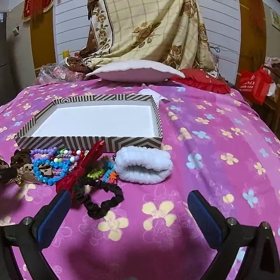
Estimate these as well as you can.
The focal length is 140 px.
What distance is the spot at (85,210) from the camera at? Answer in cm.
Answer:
16.1 cm
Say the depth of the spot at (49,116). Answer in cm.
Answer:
37.9 cm
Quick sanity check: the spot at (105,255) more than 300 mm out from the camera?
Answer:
no
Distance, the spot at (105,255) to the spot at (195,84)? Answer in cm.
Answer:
76.8 cm
